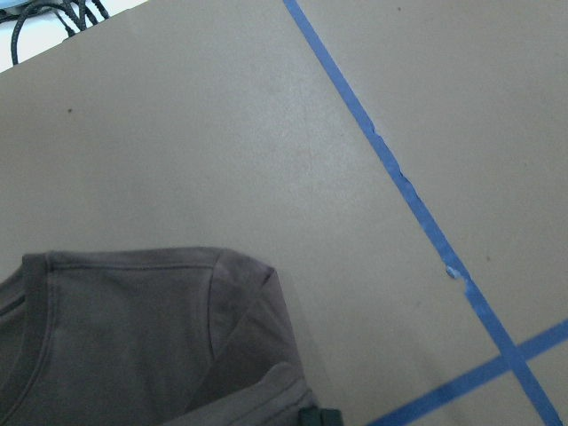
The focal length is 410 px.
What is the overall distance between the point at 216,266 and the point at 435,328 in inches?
5.99

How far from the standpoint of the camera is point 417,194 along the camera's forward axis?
293 millimetres

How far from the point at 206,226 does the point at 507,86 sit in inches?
9.89

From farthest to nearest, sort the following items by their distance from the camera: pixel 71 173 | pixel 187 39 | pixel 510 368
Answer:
1. pixel 187 39
2. pixel 71 173
3. pixel 510 368

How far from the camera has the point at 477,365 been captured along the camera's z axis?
9.90 inches

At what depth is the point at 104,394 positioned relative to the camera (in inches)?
10.85

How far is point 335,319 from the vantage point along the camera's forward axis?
0.272 m

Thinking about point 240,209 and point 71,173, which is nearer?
point 240,209

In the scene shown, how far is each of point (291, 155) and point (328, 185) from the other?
0.126ft

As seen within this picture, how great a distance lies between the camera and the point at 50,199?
1.094 feet

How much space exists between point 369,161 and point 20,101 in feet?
1.041

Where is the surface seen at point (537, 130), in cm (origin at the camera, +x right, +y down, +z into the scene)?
(18.3, -5.8, 29.6)

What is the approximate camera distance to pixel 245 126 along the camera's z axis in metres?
0.331

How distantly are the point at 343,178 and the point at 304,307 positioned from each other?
0.321 ft

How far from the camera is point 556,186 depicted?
0.923ft

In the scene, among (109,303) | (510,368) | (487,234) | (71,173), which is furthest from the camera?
(71,173)

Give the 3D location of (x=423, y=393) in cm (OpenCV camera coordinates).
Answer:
(8.5, 11.1, 25.0)

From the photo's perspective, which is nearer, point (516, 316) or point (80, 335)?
point (516, 316)

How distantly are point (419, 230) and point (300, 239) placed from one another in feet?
0.271

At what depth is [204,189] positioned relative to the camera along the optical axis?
317 millimetres

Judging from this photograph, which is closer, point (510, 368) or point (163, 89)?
point (510, 368)

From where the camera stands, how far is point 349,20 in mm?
352

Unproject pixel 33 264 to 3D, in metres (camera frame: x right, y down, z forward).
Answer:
(-0.194, 0.041, 0.315)
